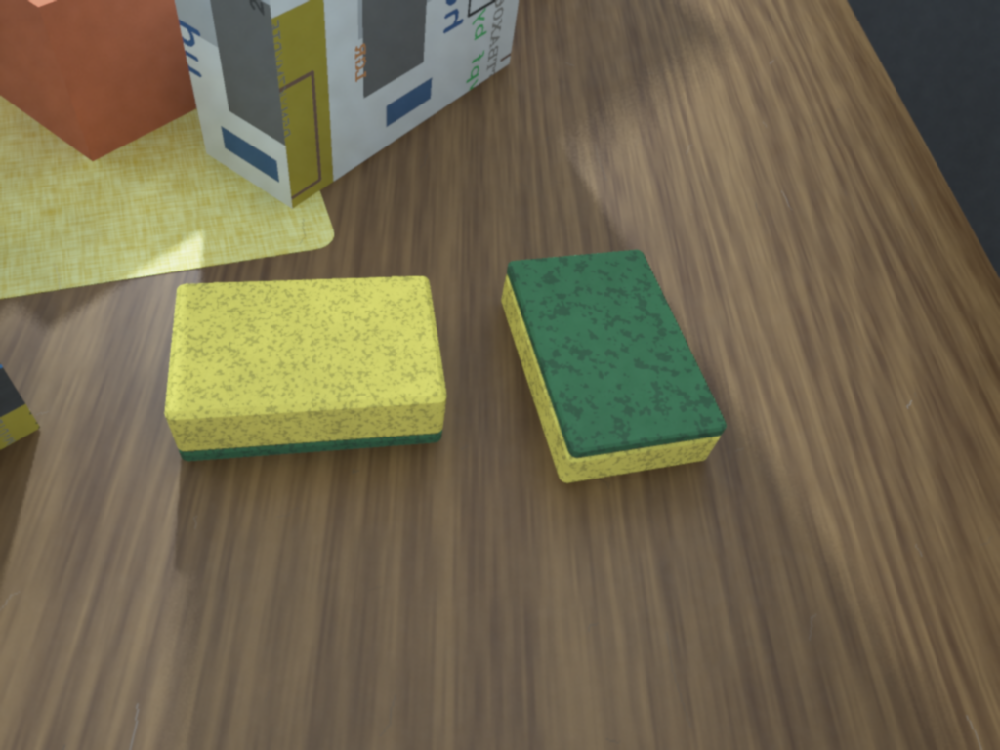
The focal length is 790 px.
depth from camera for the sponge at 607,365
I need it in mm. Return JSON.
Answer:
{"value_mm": 302}
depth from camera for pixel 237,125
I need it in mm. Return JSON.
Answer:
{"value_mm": 350}
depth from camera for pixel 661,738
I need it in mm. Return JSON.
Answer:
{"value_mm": 246}
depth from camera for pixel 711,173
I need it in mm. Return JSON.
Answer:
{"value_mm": 424}
